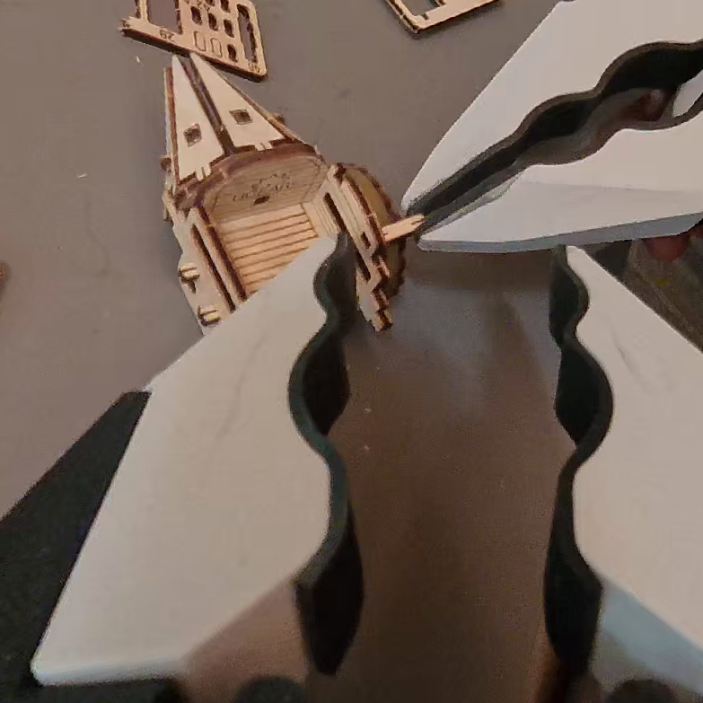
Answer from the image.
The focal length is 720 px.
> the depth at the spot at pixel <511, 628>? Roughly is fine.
Looking through the camera, the spot at pixel <511, 628> is about 18 centimeters away.
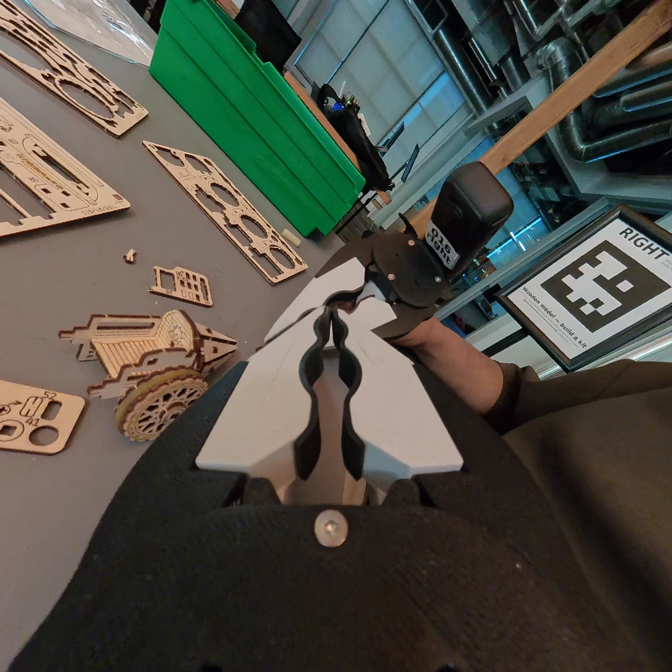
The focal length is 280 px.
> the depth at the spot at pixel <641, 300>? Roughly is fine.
Looking through the camera, the spot at pixel <641, 300> is about 58 centimeters away.
